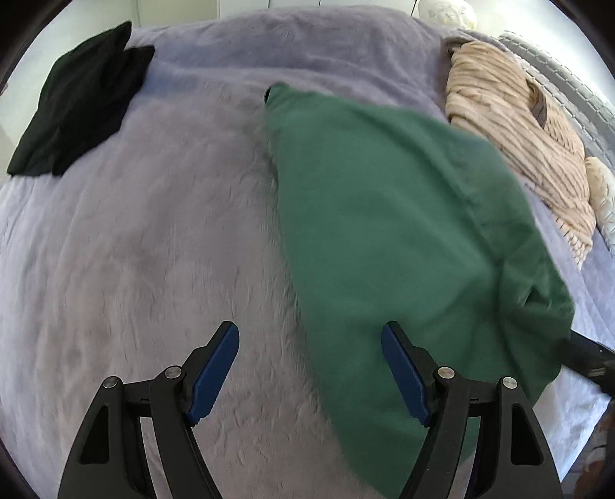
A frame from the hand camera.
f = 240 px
<question>Check: the lavender bedspread at (154, 250) nearer than 17 inches to camera?</question>
<answer>Yes.</answer>
<question>Tell me the distance between the lavender bedspread at (154, 250) and the point at (119, 214).</question>
<answer>2.6 inches.</answer>
<question>Is the point at (163, 152) in excess of 20 inches from the lens?</question>
<answer>No.</answer>
